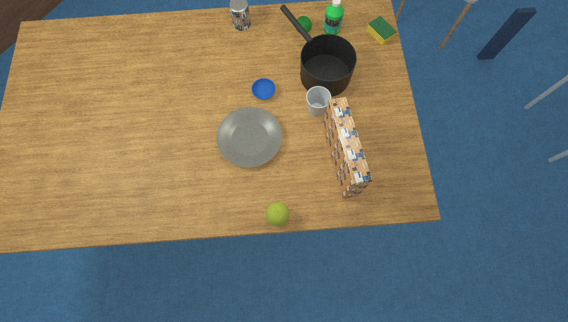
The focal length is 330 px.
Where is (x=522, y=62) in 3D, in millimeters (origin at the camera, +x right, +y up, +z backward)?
(1684, 694, -2359)

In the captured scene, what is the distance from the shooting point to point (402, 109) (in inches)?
48.85

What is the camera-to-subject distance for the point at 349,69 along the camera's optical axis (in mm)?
1287

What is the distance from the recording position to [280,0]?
2.577 metres

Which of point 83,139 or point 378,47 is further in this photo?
point 378,47

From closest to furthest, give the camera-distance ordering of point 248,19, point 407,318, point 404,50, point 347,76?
point 347,76, point 248,19, point 407,318, point 404,50

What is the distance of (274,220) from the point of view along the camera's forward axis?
1.048 metres

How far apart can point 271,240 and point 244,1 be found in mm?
1294

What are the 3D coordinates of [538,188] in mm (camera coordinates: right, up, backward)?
(1570, -172, -2059)

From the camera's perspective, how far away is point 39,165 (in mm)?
1189

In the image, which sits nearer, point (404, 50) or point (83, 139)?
point (83, 139)

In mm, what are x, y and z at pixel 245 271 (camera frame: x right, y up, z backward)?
(-222, -636, -1926)

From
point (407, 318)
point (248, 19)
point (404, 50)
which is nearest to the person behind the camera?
point (248, 19)

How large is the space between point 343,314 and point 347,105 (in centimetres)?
131.2

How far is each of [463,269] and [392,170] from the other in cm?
115.2

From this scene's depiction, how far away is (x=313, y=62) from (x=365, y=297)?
1.327 meters

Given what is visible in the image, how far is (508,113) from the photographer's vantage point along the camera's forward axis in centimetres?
223.0

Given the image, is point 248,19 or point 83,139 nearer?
point 83,139

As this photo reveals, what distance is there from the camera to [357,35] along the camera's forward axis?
1353 mm

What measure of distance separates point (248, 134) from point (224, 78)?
26.1cm

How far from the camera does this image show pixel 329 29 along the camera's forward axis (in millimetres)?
1323

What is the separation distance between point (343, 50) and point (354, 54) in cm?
7.8

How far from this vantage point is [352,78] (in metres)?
1.288
